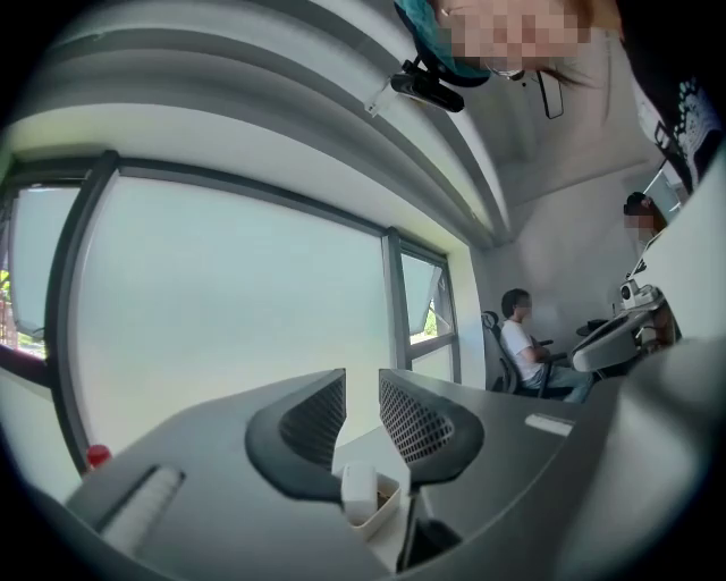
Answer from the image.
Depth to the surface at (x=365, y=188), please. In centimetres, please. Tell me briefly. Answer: The z-distance from the camera to the surface at (x=365, y=188) is 79.9 cm.
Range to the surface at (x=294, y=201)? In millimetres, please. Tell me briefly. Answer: The surface at (x=294, y=201) has a depth from the camera of 773 mm.
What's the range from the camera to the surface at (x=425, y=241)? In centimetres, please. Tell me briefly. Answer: From the lens, the surface at (x=425, y=241) is about 144.4 cm away.
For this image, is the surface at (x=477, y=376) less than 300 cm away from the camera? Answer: yes
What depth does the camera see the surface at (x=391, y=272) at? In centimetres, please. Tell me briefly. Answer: The range from the camera to the surface at (x=391, y=272) is 116.2 cm.
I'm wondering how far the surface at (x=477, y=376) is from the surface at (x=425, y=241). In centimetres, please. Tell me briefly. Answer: Measured in 3D, the distance from the surface at (x=425, y=241) to the surface at (x=477, y=376) is 137.9 cm.
